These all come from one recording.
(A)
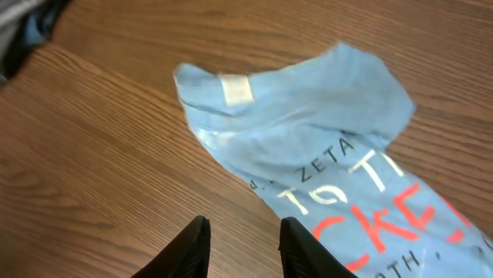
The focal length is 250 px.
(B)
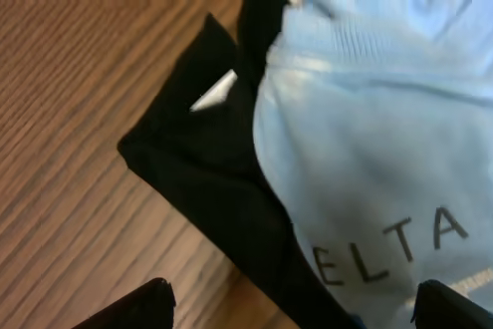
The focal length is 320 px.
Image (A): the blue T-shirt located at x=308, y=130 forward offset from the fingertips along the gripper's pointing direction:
13.9 cm
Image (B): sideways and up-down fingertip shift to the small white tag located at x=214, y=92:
3.7 cm left; 4.5 cm up
